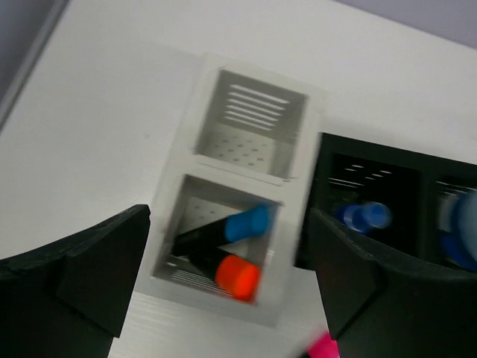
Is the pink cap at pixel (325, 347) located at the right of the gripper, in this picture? Yes.
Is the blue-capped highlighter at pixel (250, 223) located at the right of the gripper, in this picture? Yes.
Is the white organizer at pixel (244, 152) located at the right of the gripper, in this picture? Yes.
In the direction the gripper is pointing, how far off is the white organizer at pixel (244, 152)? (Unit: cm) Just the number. 15.4
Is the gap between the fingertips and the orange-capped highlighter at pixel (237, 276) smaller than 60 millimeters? No.
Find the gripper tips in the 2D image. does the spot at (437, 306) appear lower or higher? Lower.
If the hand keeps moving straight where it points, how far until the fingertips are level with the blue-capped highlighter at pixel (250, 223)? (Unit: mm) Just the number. 40
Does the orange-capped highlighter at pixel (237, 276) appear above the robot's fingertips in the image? No.
